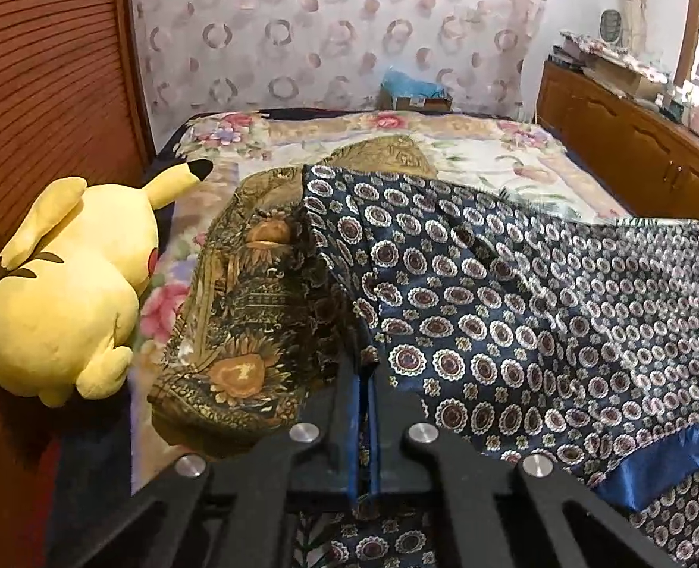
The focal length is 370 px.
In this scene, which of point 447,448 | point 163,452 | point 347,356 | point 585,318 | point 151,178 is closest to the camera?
point 447,448

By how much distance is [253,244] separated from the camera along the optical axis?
0.22 metres

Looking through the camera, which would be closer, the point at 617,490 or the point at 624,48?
the point at 617,490

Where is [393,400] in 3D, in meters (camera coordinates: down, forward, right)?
(0.032, 0.096, 0.012)

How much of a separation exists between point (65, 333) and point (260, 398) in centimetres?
32.8

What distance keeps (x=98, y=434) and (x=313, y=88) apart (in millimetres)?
1806

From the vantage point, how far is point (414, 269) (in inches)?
7.83

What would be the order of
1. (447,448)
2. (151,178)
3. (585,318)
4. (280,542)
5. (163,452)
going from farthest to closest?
(151,178)
(163,452)
(585,318)
(447,448)
(280,542)

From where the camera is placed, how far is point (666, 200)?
1071 millimetres

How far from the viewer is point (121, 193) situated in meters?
0.49

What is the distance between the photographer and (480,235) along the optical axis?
22.4 centimetres

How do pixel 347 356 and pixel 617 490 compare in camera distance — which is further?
pixel 617 490

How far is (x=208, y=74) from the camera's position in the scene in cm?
155.1

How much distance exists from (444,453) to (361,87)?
77.51 inches

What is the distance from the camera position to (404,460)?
0.08 m

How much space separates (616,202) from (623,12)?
1.47m

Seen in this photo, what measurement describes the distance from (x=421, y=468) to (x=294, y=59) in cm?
192.3

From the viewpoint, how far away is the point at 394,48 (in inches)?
62.84

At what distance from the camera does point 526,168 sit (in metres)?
1.02

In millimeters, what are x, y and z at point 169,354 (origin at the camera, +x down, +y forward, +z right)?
(35, 161, -88)

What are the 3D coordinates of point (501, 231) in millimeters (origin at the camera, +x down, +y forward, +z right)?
(-36, 239, 107)

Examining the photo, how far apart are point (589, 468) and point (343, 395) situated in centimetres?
16.0

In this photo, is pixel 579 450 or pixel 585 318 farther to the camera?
pixel 585 318
